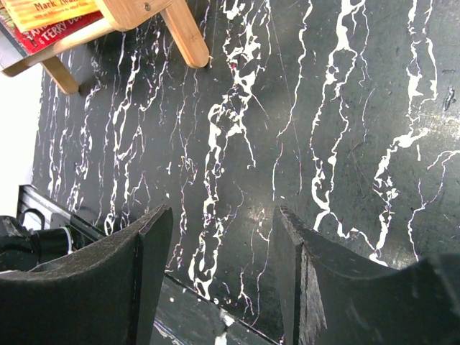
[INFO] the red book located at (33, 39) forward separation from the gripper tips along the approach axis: 31.6 cm.
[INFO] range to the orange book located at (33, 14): 36.3 cm.
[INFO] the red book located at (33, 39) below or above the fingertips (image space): Above.
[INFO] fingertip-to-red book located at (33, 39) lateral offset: 25.4 cm to the left.
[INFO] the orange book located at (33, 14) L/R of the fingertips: Left.
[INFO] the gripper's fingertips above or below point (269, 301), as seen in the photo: Above.
